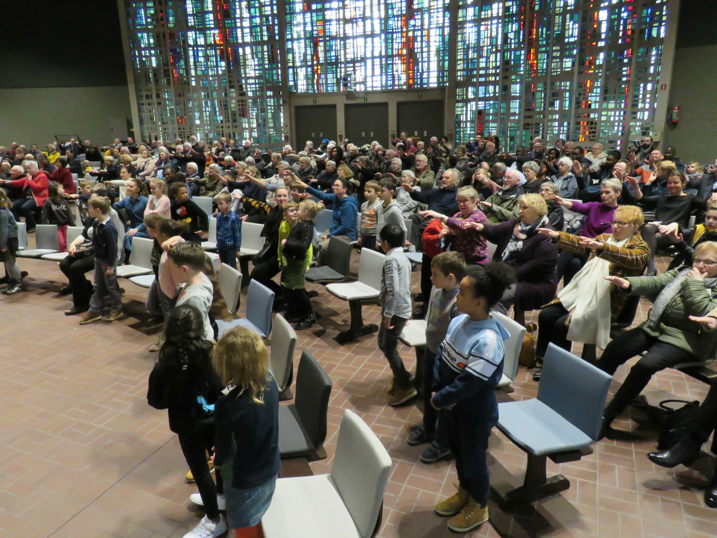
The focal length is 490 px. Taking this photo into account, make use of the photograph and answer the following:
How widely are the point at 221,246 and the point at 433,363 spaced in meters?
3.85

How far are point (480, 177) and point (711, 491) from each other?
4224 mm

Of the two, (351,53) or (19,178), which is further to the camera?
(351,53)

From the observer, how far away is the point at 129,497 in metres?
3.29

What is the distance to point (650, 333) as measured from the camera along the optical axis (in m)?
3.73

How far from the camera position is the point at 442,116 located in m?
18.8

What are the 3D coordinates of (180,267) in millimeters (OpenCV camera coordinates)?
(-1223, -11, 3385)

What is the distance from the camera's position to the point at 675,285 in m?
3.63

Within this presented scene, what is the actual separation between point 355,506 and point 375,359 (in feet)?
9.29

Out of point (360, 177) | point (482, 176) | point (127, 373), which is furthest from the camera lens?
point (360, 177)

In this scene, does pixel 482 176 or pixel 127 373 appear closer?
pixel 127 373

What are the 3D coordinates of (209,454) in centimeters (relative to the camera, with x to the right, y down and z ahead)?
(-95, 118, 313)

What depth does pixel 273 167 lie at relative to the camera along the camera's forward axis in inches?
462

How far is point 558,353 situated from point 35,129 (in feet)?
82.1

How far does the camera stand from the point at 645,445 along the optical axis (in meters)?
3.71

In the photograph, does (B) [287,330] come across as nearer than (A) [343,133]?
Yes

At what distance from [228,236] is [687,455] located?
17.2 feet

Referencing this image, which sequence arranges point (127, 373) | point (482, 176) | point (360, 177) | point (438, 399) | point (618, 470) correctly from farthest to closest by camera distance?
point (360, 177), point (482, 176), point (127, 373), point (618, 470), point (438, 399)

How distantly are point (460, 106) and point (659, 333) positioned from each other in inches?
630

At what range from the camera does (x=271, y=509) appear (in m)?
2.44

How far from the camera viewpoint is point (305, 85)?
20210 mm

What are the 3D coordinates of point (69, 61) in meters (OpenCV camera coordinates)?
(-12.65, -9.08, 21.51)

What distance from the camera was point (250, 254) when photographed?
276 inches
